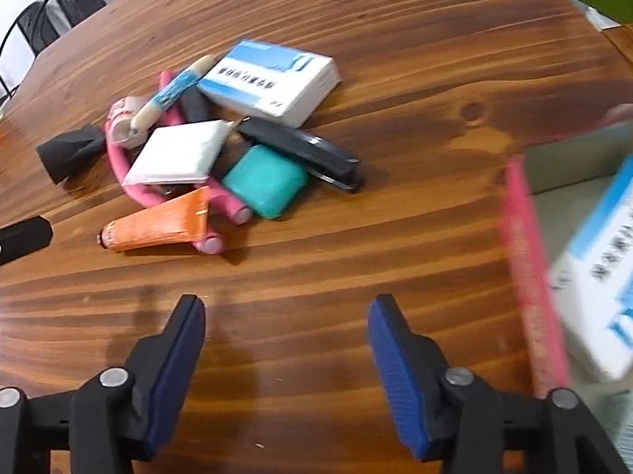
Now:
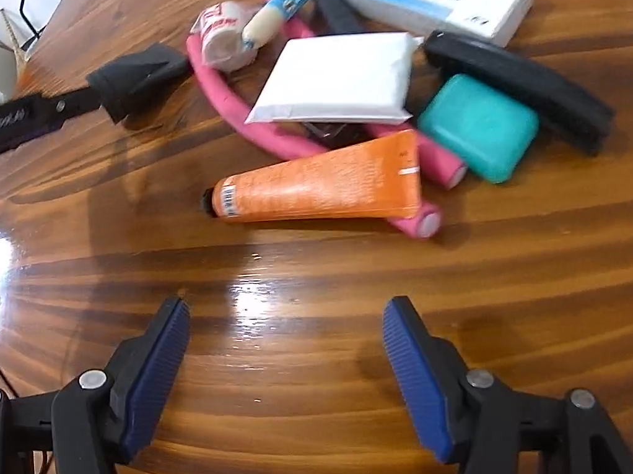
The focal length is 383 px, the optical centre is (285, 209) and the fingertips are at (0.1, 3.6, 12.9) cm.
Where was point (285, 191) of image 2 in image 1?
[137, 228]
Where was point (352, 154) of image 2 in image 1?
[173, 203]
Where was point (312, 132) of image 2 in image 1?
[162, 190]
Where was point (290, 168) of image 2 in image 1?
[142, 213]
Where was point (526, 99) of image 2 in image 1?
[295, 158]
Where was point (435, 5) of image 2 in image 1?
[251, 95]
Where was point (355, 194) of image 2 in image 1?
[171, 228]
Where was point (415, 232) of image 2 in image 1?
[204, 251]
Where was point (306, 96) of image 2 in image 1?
[153, 168]
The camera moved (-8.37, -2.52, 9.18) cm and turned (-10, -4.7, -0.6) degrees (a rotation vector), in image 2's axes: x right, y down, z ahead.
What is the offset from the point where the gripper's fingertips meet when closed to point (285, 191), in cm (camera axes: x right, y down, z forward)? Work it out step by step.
Same point in image 1: (137, 228)
Lens distortion: too large to triangulate
Depth ≈ 17.3 cm
Right of the camera = (x - centre x) * depth / focal length = (285 - 285) * 17.3 / 383 = 0.0 cm
Down from the camera = (y - centre y) * depth / focal length = (191 - 209) * 17.3 / 383 = -0.8 cm
Offset = (right, down, depth) - fingertips = (0.0, -0.8, 17.3) - (0.1, 3.6, 12.9) = (-0.1, -4.4, 4.4) cm
Is that point where the fingertips would close? no
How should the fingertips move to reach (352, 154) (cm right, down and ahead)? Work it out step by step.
Same point in image 1: (173, 203)
Lens distortion: small
Without the rotation = (173, 203) rotated by (10, 4.7, 0.6) degrees = (205, 135)
Parallax in x = 205 - 352 = -147 px
Pixels from centre = 205 - 285 = -80 px
Depth = (focal length * move right - pixels from centre * move ahead) / parallax = (383 * (-8.37) - (-80) * 9.18) / (-147) = (-3205.71 - (-734.4)) / (-147) = -2471.31 / (-147) = 16.8 cm
Right of the camera = (x - centre x) * depth / focal length = (352 - 285) * 16.8 / 383 = 2.9 cm
Down from the camera = (y - centre y) * depth / focal length = (154 - 209) * 16.8 / 383 = -2.4 cm
Offset = (right, down, depth) - fingertips = (2.9, -2.4, 16.8) - (0.1, 3.6, 12.9) = (2.8, -6.0, 3.9) cm
Is that point where the fingertips would close? no
